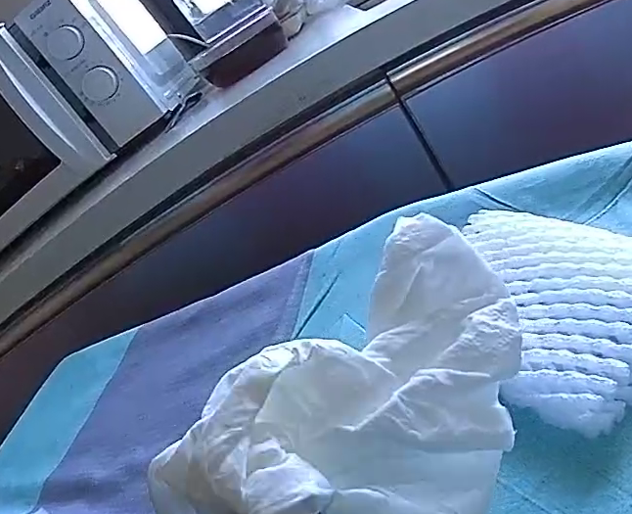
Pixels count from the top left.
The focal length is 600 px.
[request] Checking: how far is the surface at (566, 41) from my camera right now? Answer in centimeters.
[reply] The camera is 50.7 centimeters from the surface at (566, 41).
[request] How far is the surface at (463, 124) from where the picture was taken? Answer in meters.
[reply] I'd say 0.545 meters.
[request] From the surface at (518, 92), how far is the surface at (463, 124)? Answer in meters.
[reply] Close to 0.063 meters.
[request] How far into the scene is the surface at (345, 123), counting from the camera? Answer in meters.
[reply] Roughly 0.550 meters.
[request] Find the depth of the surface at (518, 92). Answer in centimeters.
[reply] Around 53.0 centimeters.
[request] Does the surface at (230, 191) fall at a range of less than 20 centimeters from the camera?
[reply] no
